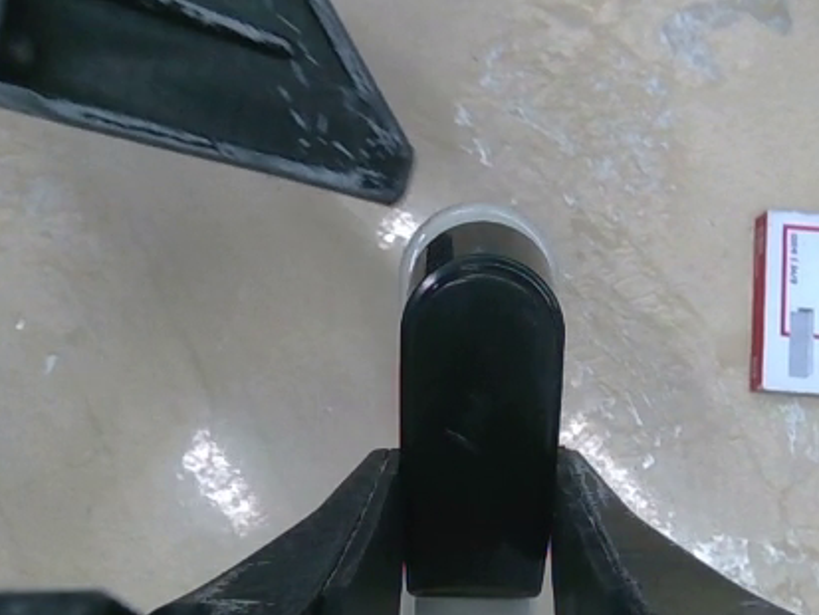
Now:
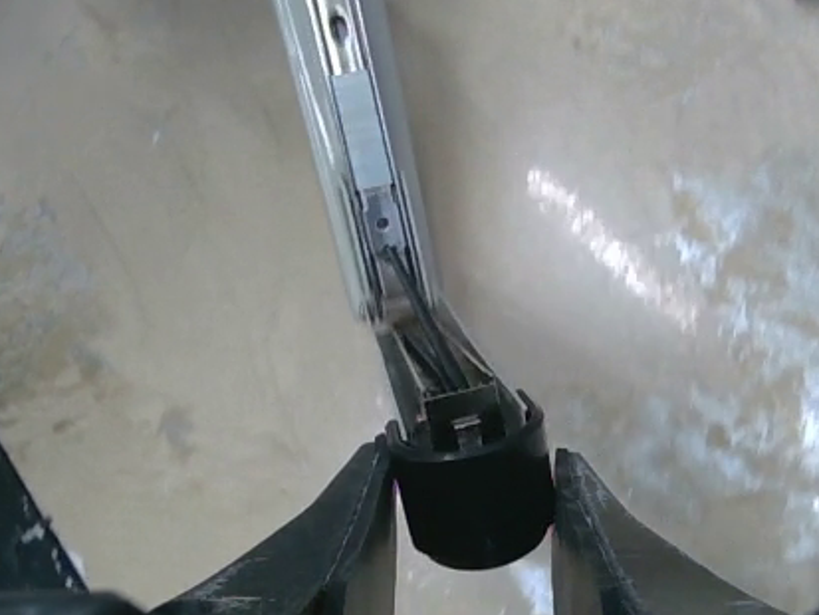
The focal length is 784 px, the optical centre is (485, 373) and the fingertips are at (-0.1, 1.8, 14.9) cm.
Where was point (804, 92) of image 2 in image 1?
[748, 484]
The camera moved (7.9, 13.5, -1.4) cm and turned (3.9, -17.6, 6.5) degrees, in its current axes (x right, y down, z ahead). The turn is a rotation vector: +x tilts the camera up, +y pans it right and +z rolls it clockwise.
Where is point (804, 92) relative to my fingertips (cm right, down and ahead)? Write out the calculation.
In image 1: (748, 484)
Lens distortion: small
Without the rotation = (748, 484) rotated by (-3.9, 17.6, -6.5) degrees = (1080, 512)
Shift in y = 512 - 92 = 420 px
Pixels from centre = 512 - 373 = 139 px
Depth = (focal length × move down - pixels from centre × move ahead) / shift = (784 × 13.5 - 139 × (-1.4)) / 420 = (10584 - (-194.6)) / 420 = 10778.6 / 420 = 25.7 cm
Right of the camera ≈ 10.6 cm
Down from the camera ≈ -9.3 cm
Offset = (right, down, depth) - fingertips = (10.6, -9.3, 25.7) - (-0.1, 1.8, 14.9) = (10.7, -11.1, 10.8) cm
Would the fingertips close on that exact spot? no
